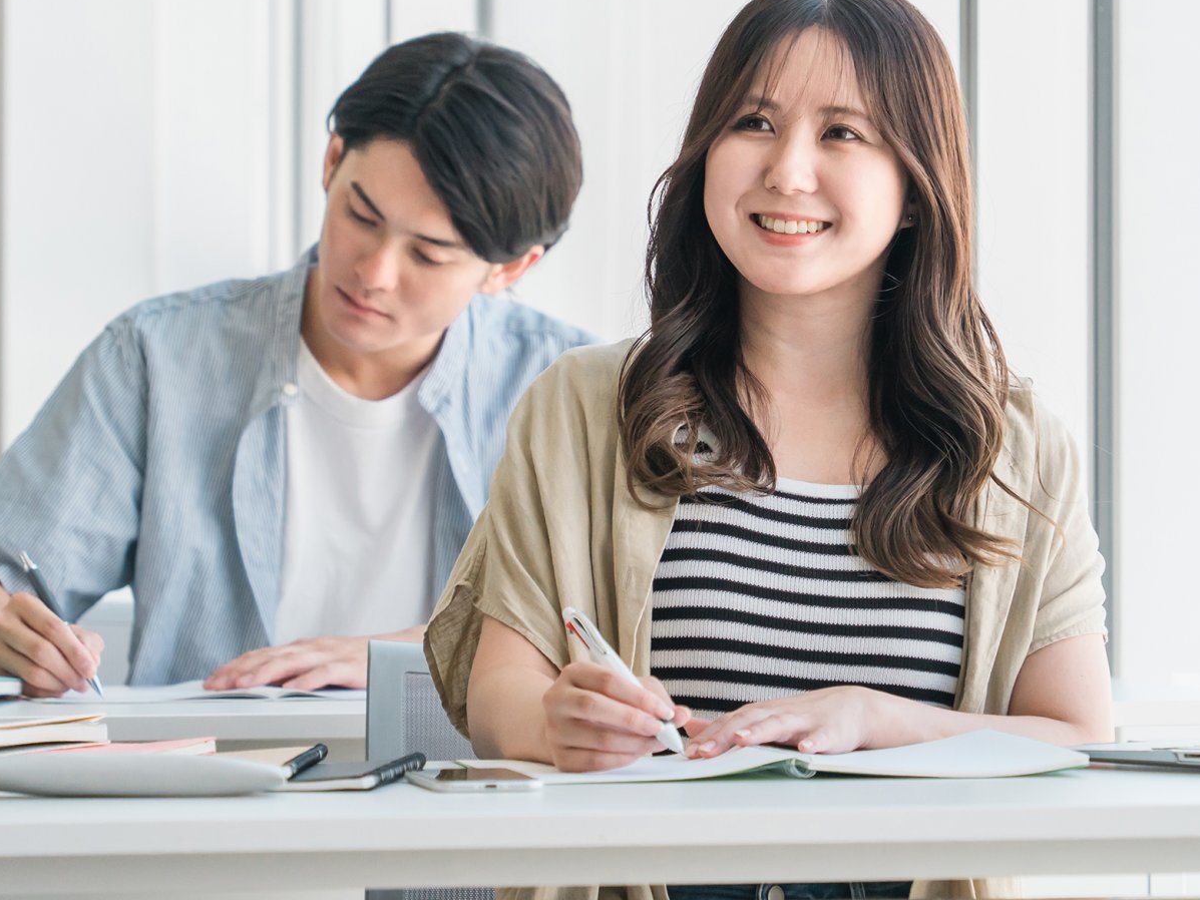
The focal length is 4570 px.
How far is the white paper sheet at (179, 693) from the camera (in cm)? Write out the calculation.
Opposite edges: (41, 697), (364, 693)
Actual span across the view: about 24.0 cm
Span in pixels = sqrt((364 - 41)^2 + (697 - 693)^2) = 323 px
Distance from the camera = focal length * actual span / span in pixels = 4570 * 24.0 / 323 = 339.6 cm
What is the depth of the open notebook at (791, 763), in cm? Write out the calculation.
Opposite edges: (460, 763), (1076, 751)
Actual span across the view: about 36.6 cm
Span in pixels = sqrt((1076 - 460)^2 + (763 - 751)^2) = 616 px
Distance from the camera = focal length * actual span / span in pixels = 4570 * 36.6 / 616 = 271.5 cm
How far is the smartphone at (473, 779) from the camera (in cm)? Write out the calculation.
Opposite edges: (407, 778), (534, 778)
Actual span across the view: about 7.5 cm
Span in pixels = 534 - 407 = 127 px
Distance from the camera = focal length * actual span / span in pixels = 4570 * 7.5 / 127 = 269.9 cm
